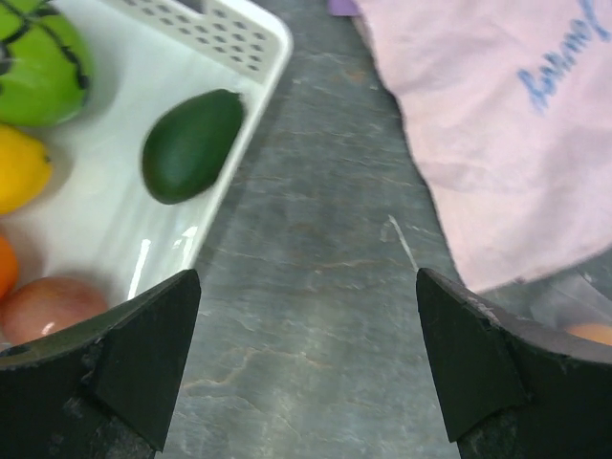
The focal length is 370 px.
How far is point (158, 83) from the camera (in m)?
0.304
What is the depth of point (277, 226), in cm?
32.8
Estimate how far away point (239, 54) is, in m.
0.287
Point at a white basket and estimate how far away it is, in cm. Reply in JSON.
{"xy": [97, 227], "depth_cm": 29.5}
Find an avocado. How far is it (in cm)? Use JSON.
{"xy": [189, 141], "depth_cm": 25.5}
